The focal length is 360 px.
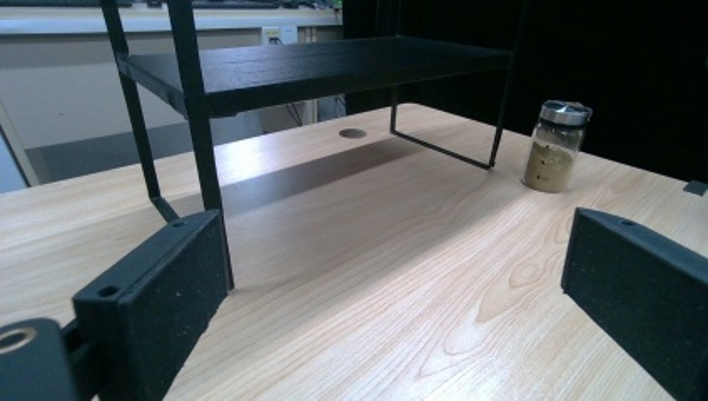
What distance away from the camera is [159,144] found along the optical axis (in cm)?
164.9

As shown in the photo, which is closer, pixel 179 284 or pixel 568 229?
pixel 179 284

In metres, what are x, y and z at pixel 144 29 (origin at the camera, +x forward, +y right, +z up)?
(1.391, -0.807, 0.662)

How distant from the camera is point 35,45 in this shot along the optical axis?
3.956 feet

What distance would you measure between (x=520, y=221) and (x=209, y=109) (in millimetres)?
412

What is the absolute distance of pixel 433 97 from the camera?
1445mm

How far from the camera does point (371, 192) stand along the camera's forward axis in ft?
1.777

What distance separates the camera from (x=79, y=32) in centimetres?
125.0

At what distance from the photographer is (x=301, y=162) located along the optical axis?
2.054ft

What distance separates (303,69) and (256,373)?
0.904 feet

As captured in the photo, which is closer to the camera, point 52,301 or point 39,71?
point 52,301

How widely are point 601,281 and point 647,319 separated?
0.48 inches

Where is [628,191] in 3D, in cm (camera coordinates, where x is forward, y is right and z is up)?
(58.2, 44.8, 1.4)

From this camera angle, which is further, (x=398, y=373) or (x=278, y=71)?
(x=278, y=71)

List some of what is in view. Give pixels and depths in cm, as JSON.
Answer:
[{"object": "black shelf rack", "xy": [318, 71], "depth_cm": 35.4}]

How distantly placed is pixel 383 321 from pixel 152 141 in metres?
1.638

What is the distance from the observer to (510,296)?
36.0 centimetres

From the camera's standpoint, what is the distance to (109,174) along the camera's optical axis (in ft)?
1.837
